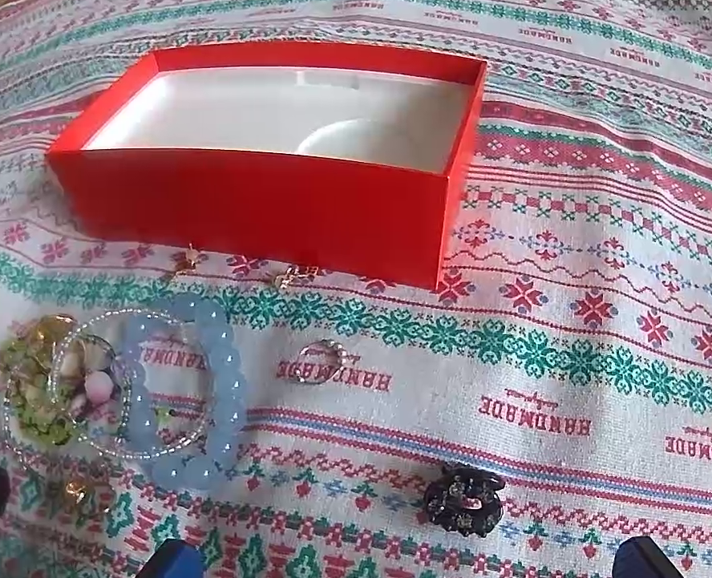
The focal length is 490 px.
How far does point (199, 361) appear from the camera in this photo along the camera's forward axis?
0.18 m

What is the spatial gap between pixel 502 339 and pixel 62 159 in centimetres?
19.8

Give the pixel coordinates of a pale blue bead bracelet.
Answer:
[202,390]

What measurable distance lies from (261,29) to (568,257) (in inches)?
10.36

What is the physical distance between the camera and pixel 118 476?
14.8cm

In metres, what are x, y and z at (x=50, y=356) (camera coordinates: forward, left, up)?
(0.184, 0.132, -0.021)

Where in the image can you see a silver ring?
[319, 359]

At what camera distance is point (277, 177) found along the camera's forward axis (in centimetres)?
16.7

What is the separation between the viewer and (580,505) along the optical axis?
0.442ft

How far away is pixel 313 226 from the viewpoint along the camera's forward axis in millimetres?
182

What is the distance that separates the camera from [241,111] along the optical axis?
0.22 metres

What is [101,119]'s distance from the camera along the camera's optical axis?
0.706ft

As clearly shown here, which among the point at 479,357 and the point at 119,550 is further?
the point at 479,357

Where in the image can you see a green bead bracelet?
(37, 406)

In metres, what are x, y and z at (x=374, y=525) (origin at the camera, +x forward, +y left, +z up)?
(0.135, -0.005, -0.070)

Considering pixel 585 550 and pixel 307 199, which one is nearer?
pixel 585 550

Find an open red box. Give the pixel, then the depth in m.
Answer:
(278, 213), 0.182 m

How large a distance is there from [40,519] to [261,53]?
225 millimetres

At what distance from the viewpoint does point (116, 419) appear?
16.4 cm

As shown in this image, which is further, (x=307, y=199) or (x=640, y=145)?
(x=640, y=145)

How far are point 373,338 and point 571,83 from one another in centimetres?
23.8
